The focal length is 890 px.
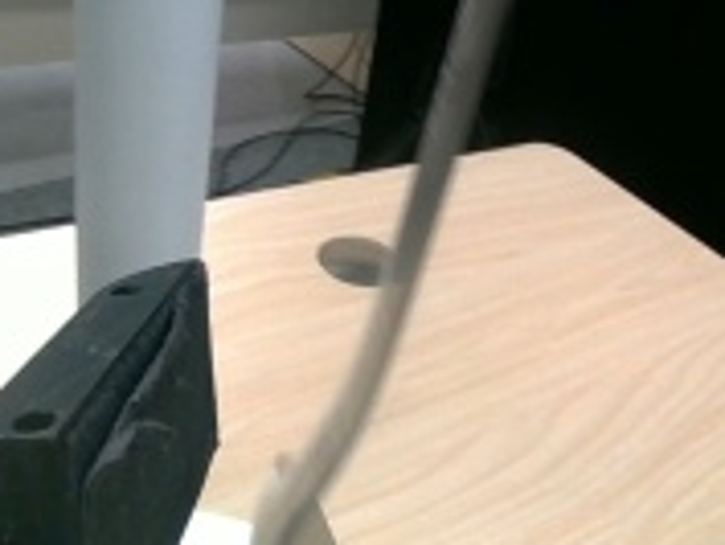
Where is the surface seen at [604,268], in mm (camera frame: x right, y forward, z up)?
(155, 561, 3)

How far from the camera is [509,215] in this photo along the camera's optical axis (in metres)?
0.593

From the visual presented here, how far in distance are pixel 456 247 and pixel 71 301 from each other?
226 mm

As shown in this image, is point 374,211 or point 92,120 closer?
point 92,120

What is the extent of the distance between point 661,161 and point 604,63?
0.179 metres

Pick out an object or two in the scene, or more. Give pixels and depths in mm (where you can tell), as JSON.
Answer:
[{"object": "pole", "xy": [149, 18], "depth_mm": 112}, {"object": "thin handle", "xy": [432, 202]}]

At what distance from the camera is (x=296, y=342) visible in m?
0.451

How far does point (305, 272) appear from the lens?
500 millimetres

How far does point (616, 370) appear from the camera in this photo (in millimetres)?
479

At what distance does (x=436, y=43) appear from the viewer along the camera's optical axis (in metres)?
1.456

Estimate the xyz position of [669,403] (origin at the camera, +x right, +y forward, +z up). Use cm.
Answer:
(16.4, 46.4, -7.0)

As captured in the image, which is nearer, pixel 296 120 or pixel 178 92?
pixel 178 92

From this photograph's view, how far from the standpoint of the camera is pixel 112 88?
4.61 inches

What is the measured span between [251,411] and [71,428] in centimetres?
34.2

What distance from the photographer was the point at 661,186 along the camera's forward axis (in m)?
1.364

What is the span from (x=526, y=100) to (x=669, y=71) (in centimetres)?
28.6

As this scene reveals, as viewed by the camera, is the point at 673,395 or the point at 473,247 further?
the point at 473,247

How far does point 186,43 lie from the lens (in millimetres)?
116
